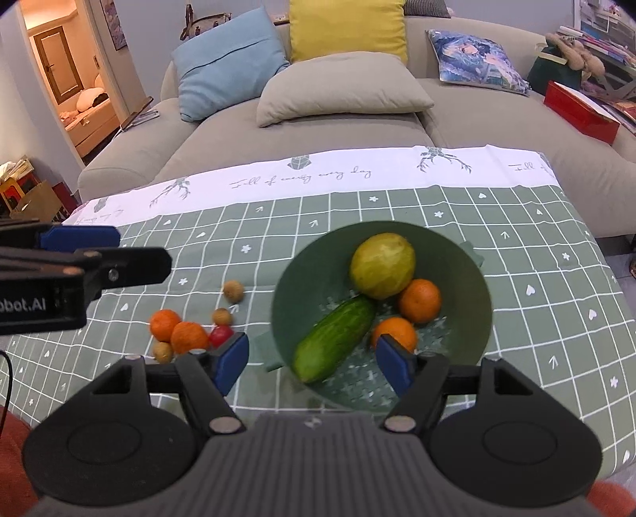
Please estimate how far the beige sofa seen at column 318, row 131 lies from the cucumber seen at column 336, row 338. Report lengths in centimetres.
About 55.7 centimetres, straight-line.
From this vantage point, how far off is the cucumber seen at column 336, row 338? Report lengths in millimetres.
234 millimetres.
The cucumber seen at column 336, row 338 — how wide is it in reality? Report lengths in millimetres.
Best guess: 39 millimetres.
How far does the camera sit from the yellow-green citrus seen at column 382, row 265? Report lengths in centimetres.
Approximately 27.2 centimetres.
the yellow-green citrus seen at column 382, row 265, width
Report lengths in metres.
I'd estimate 0.068 metres.
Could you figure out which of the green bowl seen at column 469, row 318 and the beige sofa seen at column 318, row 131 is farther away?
The beige sofa sits farther back.
